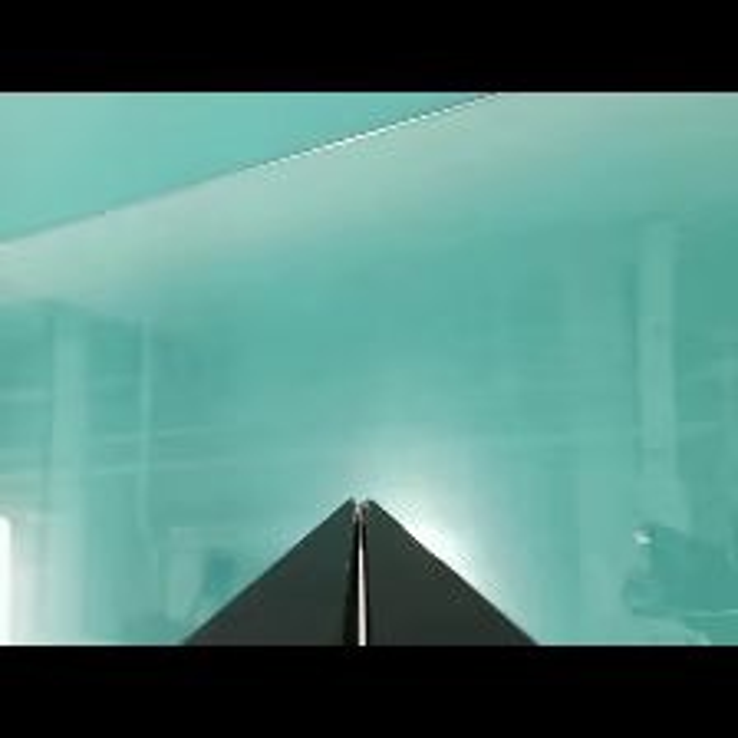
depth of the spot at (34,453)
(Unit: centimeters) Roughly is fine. About 55 cm from the camera.
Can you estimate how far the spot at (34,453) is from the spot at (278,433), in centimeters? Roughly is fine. It's about 20 cm.
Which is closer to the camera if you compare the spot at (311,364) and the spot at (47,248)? Should be the spot at (311,364).
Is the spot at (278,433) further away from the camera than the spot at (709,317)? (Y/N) Y.
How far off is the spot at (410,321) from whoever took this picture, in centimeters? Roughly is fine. Close to 44 cm.
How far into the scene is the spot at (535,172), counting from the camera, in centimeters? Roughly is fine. Somewhere near 41 cm.
